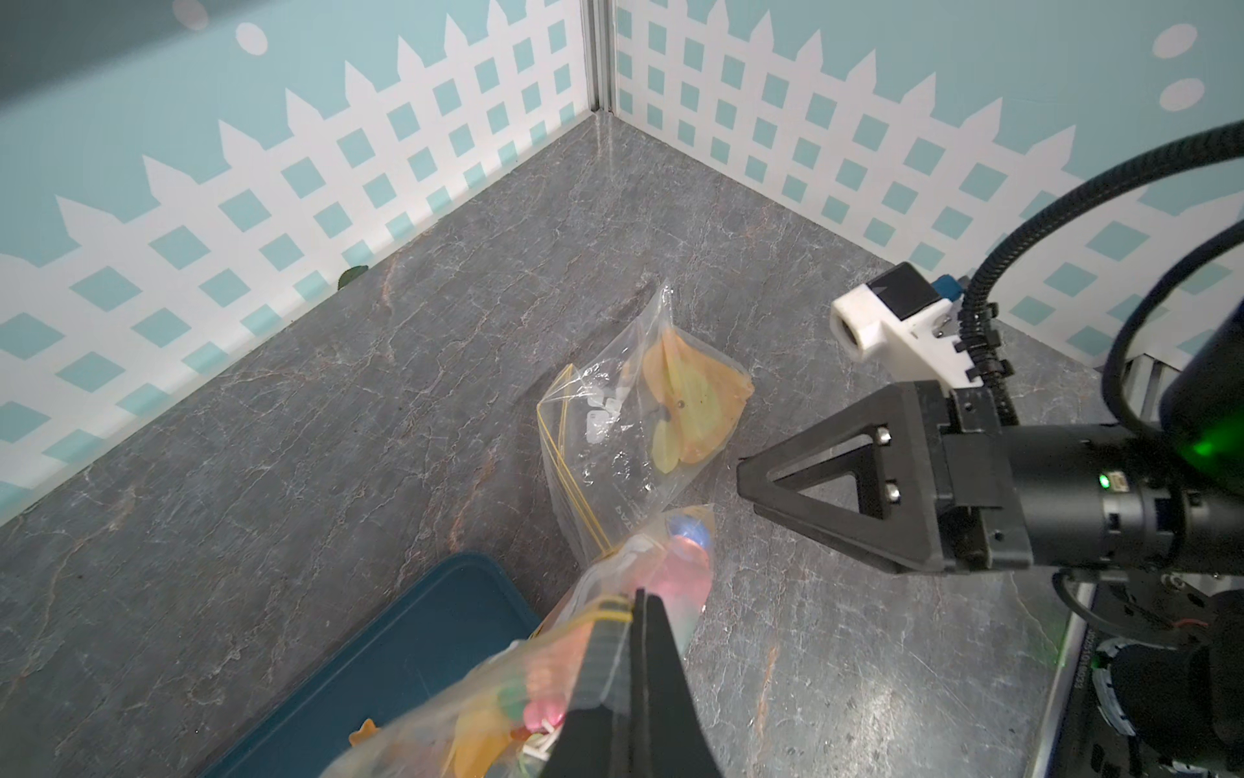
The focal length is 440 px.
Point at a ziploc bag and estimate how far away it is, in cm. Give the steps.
Location: (637, 417)
Edges: (551, 491), (718, 351)
Size in the image = √((718 − 551)² + (491 − 351)²) = 218 px
Actual size ≈ 19.4 cm
Distance from the camera = focal length × actual size / size in the image = 440 × 19.4 / 218 = 39.2 cm
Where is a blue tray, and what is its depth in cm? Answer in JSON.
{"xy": [460, 614], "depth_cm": 32.7}
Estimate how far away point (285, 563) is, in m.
0.348
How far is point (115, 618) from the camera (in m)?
0.330
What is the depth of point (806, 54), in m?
0.472
